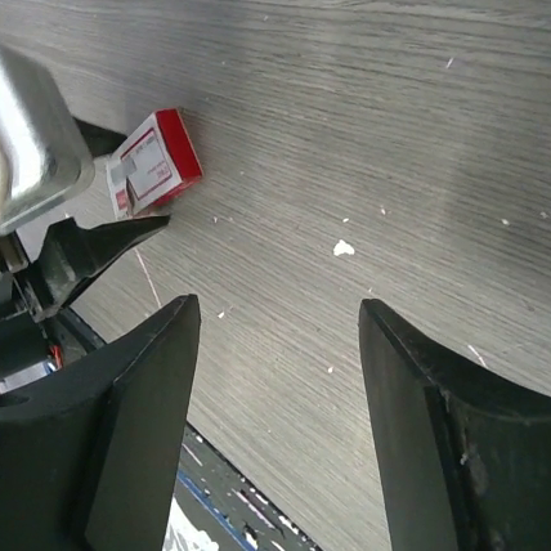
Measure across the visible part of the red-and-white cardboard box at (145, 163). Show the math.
Real size ≈ 4.0 cm
Edge pixels: (131, 134), (165, 202)
Size in the image = √((165 − 131)² + (202 − 134)²) = 76 px
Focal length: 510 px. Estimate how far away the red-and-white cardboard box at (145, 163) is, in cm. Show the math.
Distance = focal length × real size ÷ size in the image = 510 × 4.0 ÷ 76 = 26.8 cm
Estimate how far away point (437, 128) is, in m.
0.161
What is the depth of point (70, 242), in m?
0.189
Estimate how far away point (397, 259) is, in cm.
18.8
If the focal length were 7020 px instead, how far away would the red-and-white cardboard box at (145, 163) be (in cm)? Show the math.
Distance = focal length × real size ÷ size in the image = 7020 × 4.0 ÷ 76 = 369.5 cm
